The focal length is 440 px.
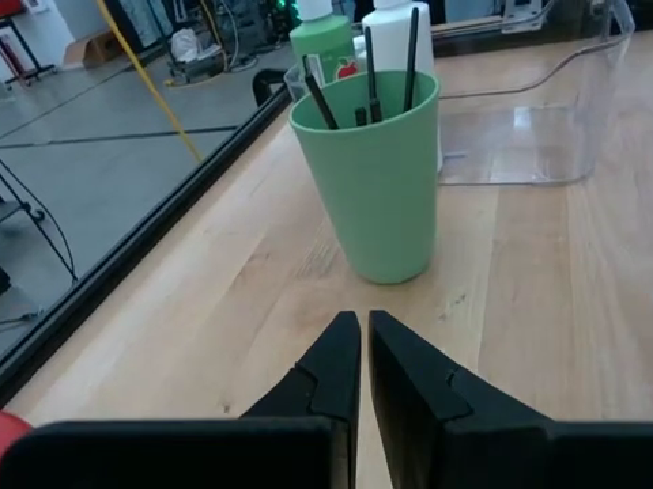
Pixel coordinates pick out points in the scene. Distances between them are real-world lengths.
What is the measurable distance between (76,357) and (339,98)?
0.869 feet

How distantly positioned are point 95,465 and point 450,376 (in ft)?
0.17

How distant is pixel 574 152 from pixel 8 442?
1.469 feet

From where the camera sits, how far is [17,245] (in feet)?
8.04

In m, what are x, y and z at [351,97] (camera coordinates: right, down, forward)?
(0.016, -0.095, 0.284)

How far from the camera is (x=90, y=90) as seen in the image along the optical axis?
5.01 metres

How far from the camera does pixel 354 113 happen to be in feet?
0.94

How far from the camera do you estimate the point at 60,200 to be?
2.80 meters

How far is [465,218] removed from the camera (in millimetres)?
342

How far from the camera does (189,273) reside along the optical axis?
1.213ft

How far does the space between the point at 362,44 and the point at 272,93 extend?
1.172 feet

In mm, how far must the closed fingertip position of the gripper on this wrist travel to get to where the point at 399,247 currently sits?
179

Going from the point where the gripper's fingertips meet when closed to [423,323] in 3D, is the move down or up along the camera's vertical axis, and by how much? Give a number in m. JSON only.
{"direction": "down", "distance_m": 0.029}

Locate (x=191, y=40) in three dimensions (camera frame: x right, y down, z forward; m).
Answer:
(-1.333, -2.012, 4.307)

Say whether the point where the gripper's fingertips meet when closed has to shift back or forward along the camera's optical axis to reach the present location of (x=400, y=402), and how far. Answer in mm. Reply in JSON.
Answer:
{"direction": "back", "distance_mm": 32}

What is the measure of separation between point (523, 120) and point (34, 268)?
244.7 centimetres

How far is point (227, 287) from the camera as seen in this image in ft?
1.13

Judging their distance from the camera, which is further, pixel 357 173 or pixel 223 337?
pixel 223 337

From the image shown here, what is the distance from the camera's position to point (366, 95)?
28.4 centimetres

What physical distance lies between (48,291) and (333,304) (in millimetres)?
2154

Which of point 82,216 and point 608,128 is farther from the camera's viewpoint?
point 82,216

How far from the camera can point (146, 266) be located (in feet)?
1.29

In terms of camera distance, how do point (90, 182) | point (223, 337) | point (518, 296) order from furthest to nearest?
point (90, 182) > point (223, 337) > point (518, 296)

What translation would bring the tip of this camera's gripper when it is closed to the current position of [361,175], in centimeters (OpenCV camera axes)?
(1.1, -5.8, 13.4)

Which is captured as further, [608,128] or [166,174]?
[166,174]

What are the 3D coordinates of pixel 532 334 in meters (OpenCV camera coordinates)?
(0.115, 0.051, 0.247)

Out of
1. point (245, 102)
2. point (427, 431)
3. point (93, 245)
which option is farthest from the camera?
point (245, 102)
